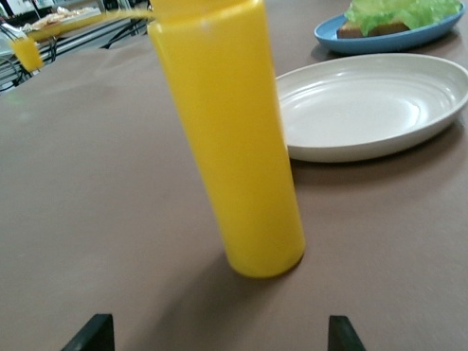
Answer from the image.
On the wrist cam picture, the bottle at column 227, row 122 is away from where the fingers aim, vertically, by 88mm up.
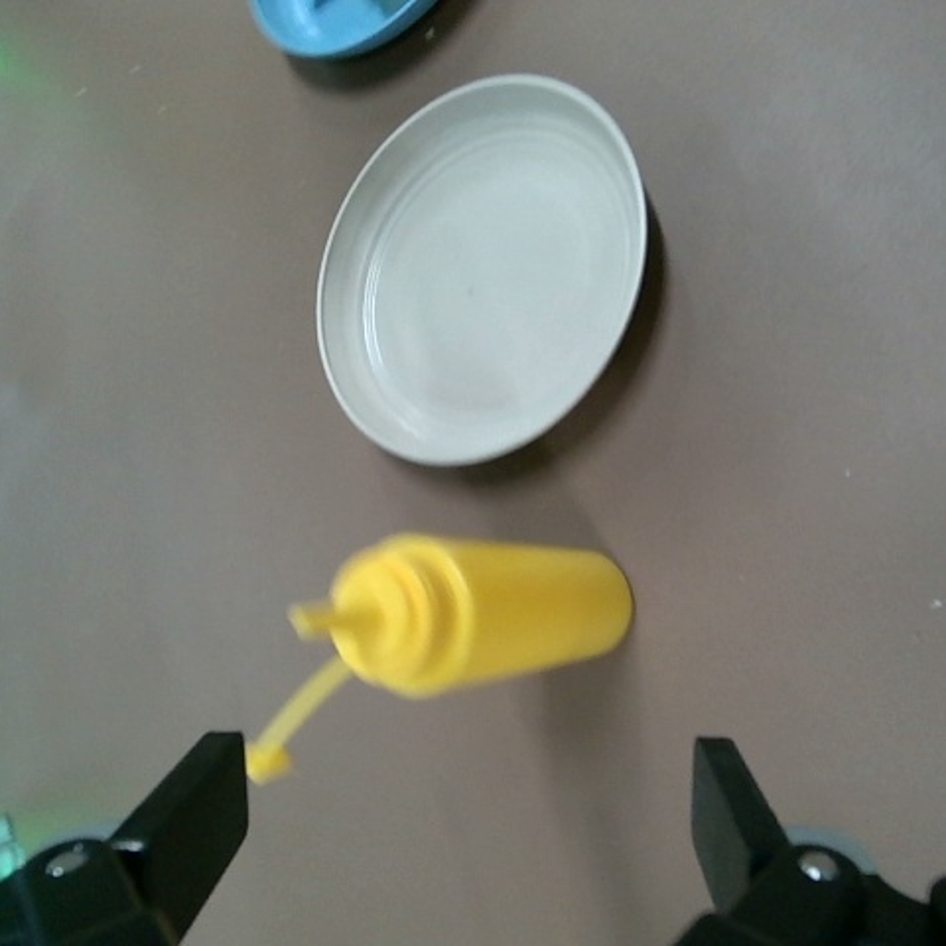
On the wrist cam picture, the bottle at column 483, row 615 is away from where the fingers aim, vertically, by 9mm up.
